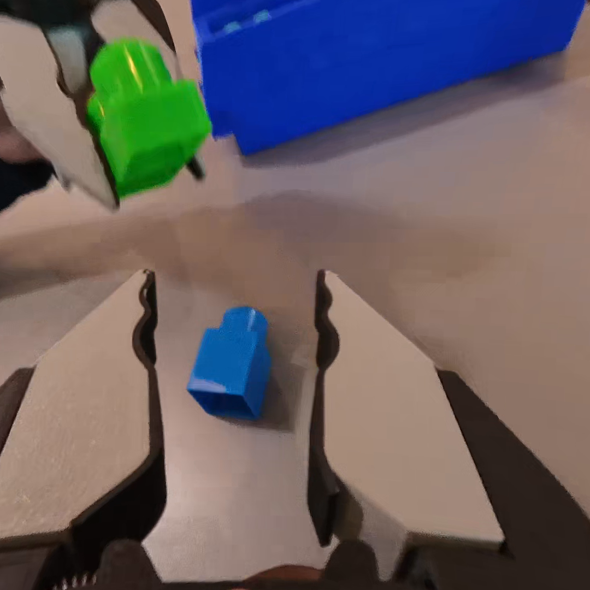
- how far pixel (270, 65) from pixel (204, 91)
I need it in mm.
- 52 mm.
- What's the distance from my viewpoint to pixel (148, 544), in mm?
- 200 mm.
- depth of pixel (204, 91)
I need it in mm.
- 328 mm.
- How far off is pixel (270, 65) from whoever took this picture, in mm?
- 325 mm.
- Under 130 mm from the camera, pixel (499, 258)?
- Nope.
- For the log: distance between pixel (390, 568) and pixel (63, 364), in mm?
- 71 mm.
- Does pixel (390, 568) sit beyond the 100 mm mark from the camera?
- Nope.
